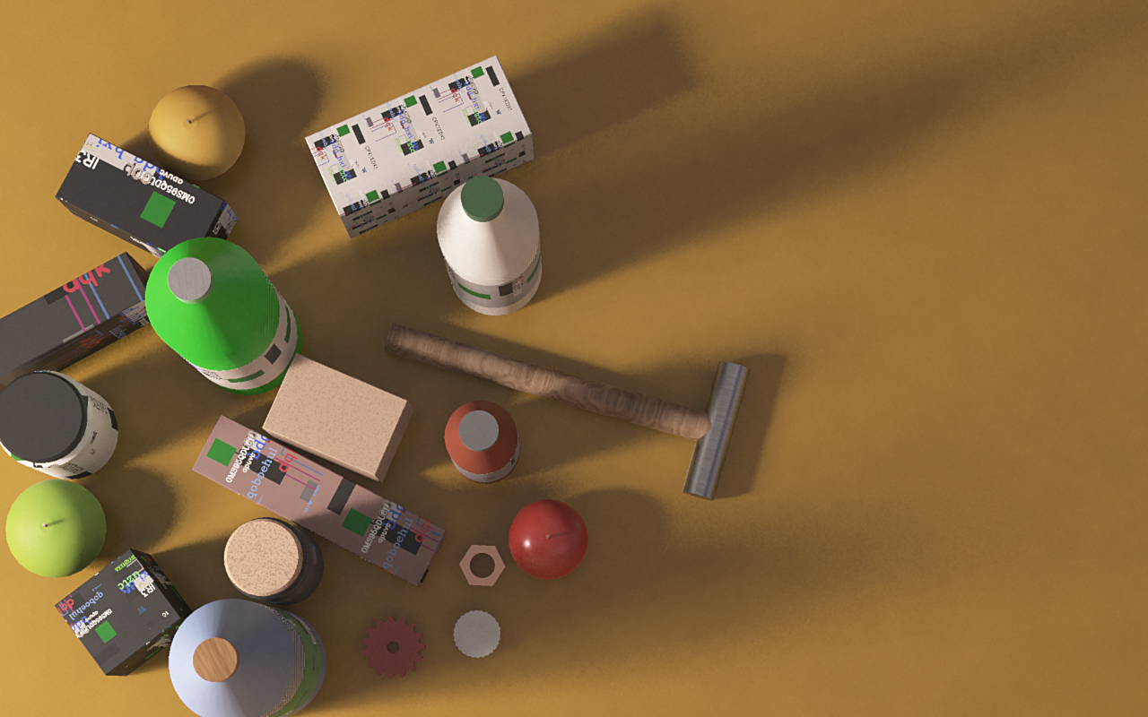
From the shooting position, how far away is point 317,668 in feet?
6.177

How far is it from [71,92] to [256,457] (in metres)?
0.350

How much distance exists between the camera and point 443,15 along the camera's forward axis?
2.016 metres

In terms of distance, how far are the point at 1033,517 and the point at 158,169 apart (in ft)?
2.483

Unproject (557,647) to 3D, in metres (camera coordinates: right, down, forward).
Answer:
(-0.013, 0.233, 1.946)

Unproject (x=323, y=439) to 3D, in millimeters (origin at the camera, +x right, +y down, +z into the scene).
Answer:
(-197, 64, 1897)

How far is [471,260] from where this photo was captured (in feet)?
5.845

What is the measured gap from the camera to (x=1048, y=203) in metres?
1.995

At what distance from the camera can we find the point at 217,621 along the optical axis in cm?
168.7

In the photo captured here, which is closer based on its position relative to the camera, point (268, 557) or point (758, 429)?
point (268, 557)

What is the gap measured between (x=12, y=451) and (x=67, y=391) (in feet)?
0.202

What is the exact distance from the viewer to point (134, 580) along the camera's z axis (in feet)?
6.111

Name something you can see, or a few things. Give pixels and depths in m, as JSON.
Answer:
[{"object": "bottle", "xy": [223, 315], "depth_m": 1.713}, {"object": "cap", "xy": [477, 634], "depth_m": 1.932}]

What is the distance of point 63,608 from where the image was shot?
186.0cm

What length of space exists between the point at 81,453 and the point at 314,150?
298 millimetres

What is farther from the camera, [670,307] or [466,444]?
[670,307]

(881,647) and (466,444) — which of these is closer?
(466,444)

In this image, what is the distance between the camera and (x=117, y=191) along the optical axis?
191.8cm
